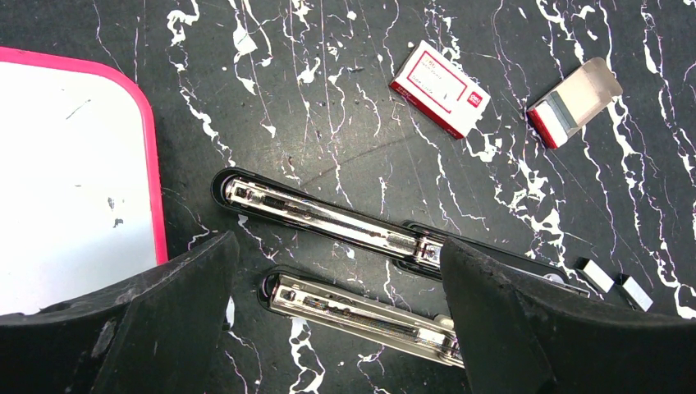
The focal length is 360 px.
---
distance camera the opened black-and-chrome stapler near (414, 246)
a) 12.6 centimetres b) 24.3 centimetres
b)
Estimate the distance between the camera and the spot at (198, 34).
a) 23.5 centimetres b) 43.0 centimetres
a)
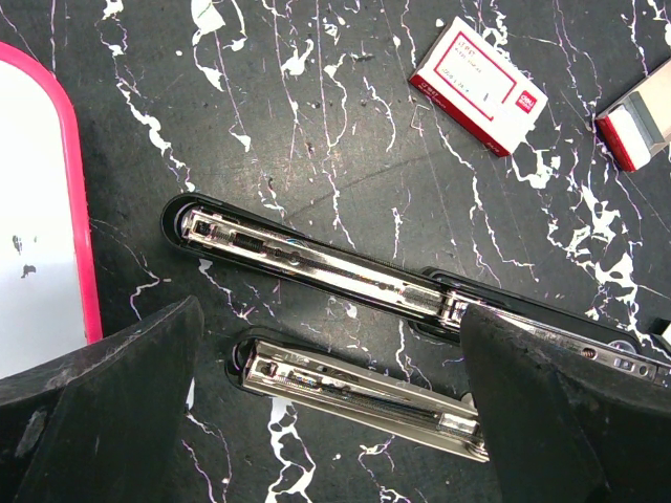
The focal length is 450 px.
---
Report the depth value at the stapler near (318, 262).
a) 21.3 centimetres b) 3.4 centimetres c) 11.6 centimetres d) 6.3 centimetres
a)
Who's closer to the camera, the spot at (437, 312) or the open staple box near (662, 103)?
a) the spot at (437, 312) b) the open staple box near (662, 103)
a)
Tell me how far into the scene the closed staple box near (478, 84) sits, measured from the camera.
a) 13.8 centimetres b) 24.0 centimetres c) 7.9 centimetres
b)
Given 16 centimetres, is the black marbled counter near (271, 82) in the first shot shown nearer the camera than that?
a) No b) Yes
a)
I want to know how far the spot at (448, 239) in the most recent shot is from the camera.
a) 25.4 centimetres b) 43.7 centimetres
a)
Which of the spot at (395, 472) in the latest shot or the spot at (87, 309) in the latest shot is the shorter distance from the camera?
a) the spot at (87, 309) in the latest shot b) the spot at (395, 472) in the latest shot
a)
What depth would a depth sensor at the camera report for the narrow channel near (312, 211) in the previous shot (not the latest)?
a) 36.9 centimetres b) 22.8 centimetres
b)
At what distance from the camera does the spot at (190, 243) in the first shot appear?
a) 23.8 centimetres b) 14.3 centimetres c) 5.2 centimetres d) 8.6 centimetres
a)
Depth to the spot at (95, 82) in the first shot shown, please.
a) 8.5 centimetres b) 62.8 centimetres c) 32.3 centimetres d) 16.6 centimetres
d)
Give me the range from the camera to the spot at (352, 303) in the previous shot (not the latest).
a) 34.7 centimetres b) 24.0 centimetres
b)
